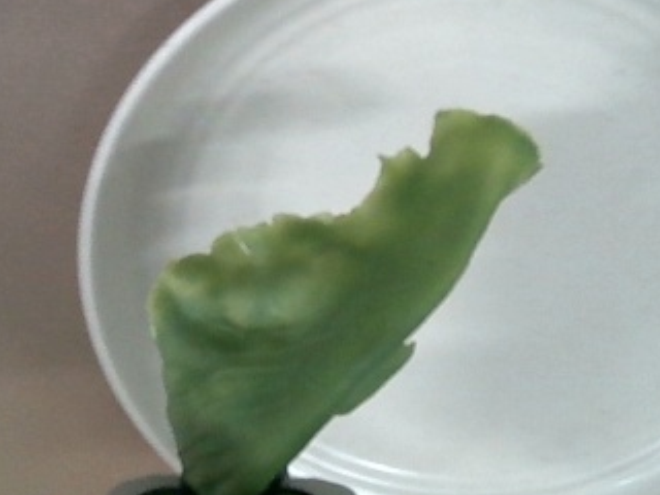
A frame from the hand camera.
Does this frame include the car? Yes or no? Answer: no
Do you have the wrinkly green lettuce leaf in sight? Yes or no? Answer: yes
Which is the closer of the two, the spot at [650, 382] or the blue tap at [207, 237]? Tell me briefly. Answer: There isn't a blue tap in this view.
